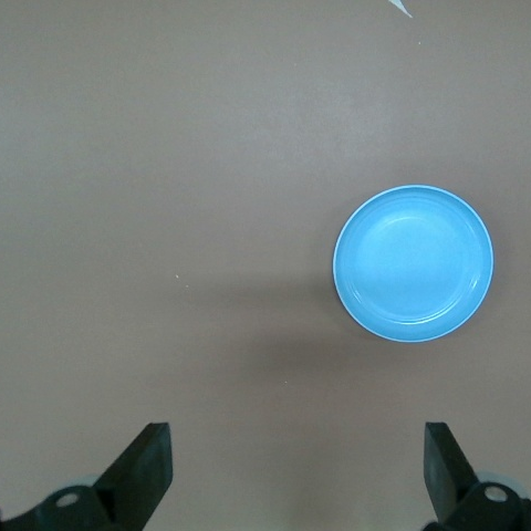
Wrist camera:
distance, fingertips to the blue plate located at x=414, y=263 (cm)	40.5
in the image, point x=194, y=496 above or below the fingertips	below
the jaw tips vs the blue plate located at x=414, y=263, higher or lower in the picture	lower
